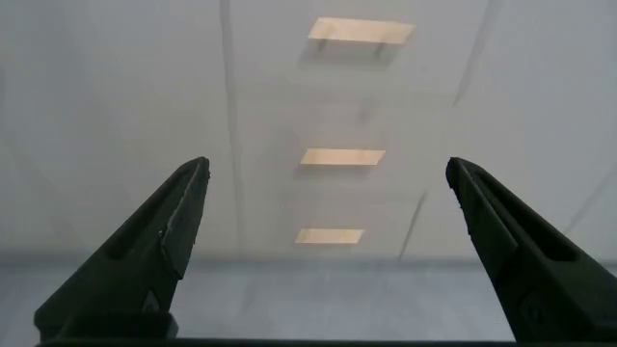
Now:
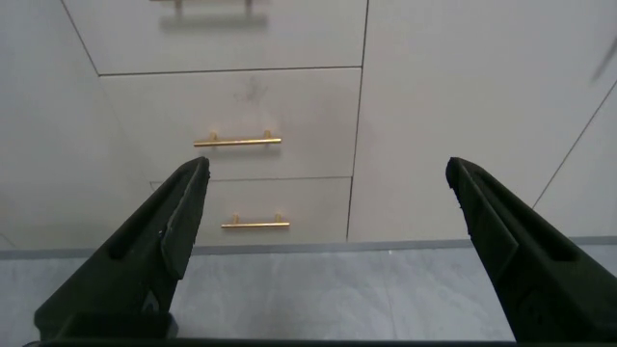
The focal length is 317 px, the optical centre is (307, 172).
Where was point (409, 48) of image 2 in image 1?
[495, 89]
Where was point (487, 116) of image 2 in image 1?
[542, 147]
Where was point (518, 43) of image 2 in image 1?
[576, 91]
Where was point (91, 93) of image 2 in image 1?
[219, 109]
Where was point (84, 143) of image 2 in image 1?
[192, 153]
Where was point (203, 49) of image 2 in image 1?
[333, 78]
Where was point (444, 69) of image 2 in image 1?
[518, 107]
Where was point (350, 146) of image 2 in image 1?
[428, 168]
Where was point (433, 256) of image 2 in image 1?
[470, 273]
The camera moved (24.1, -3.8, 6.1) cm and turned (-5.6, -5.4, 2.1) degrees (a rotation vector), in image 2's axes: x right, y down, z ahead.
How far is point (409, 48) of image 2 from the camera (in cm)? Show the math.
Match in image 1: (495, 89)
Lens distortion: small
Corrected for the turn = (495, 89) rotated by (5.6, 5.4, -2.1) degrees = (541, 40)
Shift in x = 541 - 409 = 132 px
Pixels from centre = 541 - 307 = 234 px
Depth = (focal length * move right - pixels from centre * move ahead) / shift = (317 * 24.1 - 234 * 6.1) / 132 = (7639.7 - 1427.4) / 132 = 6212.3 / 132 = 47.1 cm
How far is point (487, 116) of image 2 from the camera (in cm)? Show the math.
Match in image 1: (542, 147)
Lens distortion: small
Corrected for the turn = (542, 147) rotated by (5.6, 5.4, -2.1) degrees = (594, 102)
Shift in x = 594 - 487 = 107 px
Pixels from centre = 594 - 307 = 287 px
Depth = (focal length * move right - pixels from centre * move ahead) / shift = (317 * 24.1 - 287 * 6.1) / 107 = (7639.7 - 1750.7) / 107 = 5889 / 107 = 55.0 cm
